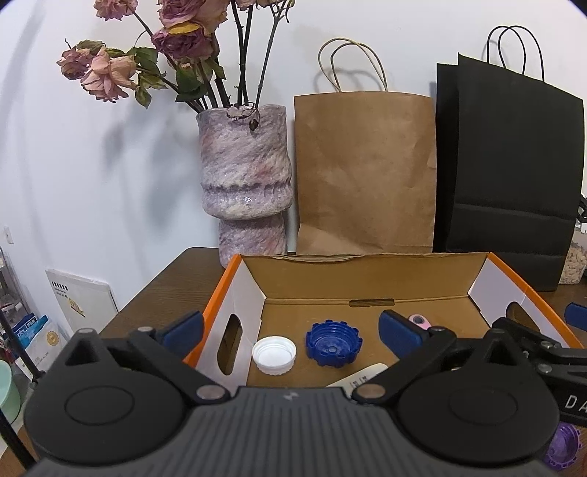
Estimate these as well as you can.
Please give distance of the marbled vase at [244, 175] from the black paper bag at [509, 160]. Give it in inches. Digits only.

14.1

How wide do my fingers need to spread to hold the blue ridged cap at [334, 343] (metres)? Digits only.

0.054

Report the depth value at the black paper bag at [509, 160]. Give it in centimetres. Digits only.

26.8

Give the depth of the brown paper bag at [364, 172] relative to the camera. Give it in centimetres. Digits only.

36.1

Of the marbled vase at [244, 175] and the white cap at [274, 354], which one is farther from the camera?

marbled vase

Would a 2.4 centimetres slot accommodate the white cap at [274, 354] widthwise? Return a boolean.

False

